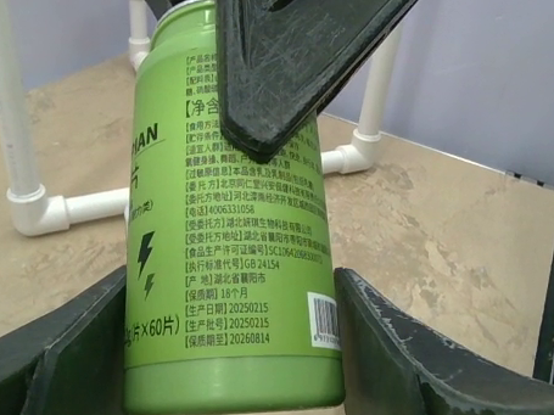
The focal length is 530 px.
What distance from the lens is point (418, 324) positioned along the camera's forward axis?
105 millimetres

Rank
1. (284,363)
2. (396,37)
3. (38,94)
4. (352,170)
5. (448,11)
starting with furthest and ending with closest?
(38,94) → (448,11) → (352,170) → (396,37) → (284,363)

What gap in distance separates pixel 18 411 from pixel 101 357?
3.7 cm

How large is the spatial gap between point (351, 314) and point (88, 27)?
2.681ft

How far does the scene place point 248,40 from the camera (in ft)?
0.404

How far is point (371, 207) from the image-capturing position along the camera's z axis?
23.20 inches

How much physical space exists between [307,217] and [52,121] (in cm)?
63.7

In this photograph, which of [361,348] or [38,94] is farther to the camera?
[38,94]

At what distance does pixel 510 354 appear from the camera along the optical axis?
17.43 inches

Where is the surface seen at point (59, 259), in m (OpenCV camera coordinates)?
(-0.199, 0.047, 0.473)

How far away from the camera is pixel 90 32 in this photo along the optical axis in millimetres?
814

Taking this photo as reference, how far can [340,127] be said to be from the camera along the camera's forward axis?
0.742 meters

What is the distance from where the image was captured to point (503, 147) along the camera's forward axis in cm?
73.2

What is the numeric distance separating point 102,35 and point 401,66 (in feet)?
1.563

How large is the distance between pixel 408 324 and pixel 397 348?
0.014 m

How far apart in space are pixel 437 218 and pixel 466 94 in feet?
0.749

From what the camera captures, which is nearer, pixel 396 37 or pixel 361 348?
pixel 361 348

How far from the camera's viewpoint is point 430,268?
519mm

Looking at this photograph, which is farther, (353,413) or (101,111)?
(101,111)

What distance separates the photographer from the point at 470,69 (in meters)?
0.699

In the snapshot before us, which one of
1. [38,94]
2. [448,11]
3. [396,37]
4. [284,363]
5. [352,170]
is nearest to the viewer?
[284,363]

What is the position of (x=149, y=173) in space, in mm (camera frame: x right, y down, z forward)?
(-30, -8, 121)

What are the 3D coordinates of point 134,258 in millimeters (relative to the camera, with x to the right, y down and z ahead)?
(-32, 11, 117)
